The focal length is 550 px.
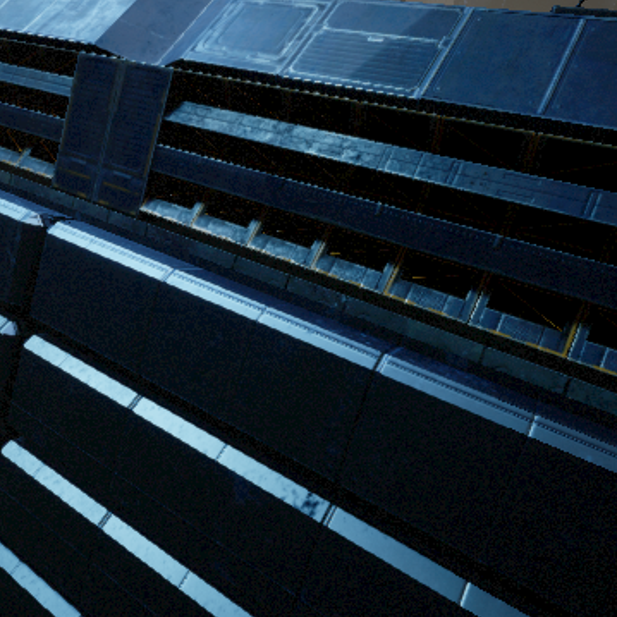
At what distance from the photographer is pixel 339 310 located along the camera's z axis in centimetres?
355

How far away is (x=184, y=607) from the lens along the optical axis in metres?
3.66

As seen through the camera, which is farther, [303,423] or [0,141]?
[0,141]

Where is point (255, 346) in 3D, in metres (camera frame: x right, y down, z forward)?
(-0.34, 0.22, 3.32)

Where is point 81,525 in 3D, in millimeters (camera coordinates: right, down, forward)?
(-1702, 1610, 3983)

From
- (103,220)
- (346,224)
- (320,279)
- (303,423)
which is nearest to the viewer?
(303,423)

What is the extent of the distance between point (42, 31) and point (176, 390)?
3.54 m

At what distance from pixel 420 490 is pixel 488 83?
2325mm

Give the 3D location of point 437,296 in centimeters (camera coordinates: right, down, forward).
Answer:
(73, -8, 337)

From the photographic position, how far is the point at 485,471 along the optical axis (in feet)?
9.47

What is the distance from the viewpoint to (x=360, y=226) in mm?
3478

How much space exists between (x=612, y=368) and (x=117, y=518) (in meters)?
3.28

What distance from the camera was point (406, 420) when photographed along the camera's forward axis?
119 inches

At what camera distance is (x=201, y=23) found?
439 centimetres

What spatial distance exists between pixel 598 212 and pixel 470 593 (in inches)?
80.2

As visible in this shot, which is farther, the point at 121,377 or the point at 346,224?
the point at 121,377

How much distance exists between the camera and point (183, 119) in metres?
3.92

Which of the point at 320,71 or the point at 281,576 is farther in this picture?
the point at 320,71

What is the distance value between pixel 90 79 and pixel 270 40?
1.54m

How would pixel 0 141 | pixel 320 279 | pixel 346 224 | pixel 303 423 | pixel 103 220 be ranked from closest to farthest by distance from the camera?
pixel 303 423 → pixel 346 224 → pixel 320 279 → pixel 103 220 → pixel 0 141

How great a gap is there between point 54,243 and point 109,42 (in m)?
1.83

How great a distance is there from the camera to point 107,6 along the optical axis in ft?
15.0

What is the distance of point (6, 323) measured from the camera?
4257 mm
